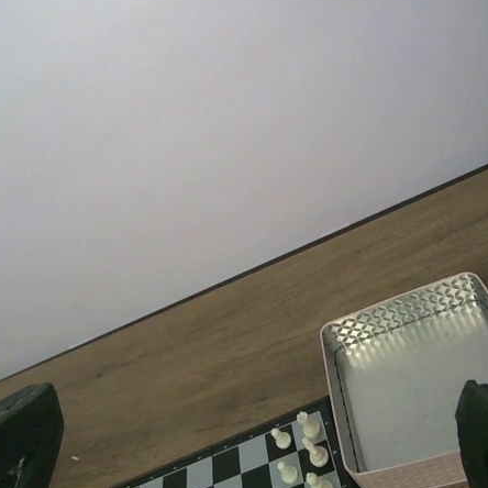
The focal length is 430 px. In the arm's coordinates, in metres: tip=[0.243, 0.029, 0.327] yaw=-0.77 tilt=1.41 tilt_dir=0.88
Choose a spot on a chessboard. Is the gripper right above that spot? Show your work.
Chessboard: pixel (229, 480)
Where the gripper would land: below the image
Offset right in the image ≈ -0.186 m
Offset up in the image ≈ 0.161 m
Image right, in the arm's axes = (cos(yaw), sin(yaw)) = (cos(-0.77), sin(-0.77)) = (0.718, -0.696)
Image up, in the arm's axes = (-sin(yaw), cos(yaw)) = (0.696, 0.718)
Move = offset right × image right + offset up × image up = -0.186 × (0.718, -0.696) + 0.161 × (0.696, 0.718) = (-0.021, 0.245) m
Target = tip + move = (0.243, 0.029) + (-0.021, 0.245) = (0.222, 0.274) m
Length of the move = √((-0.021)² + 0.245²) = 0.246 m
Lined up (within 0.02 m)? 0.246 ≥ 0.02, so no
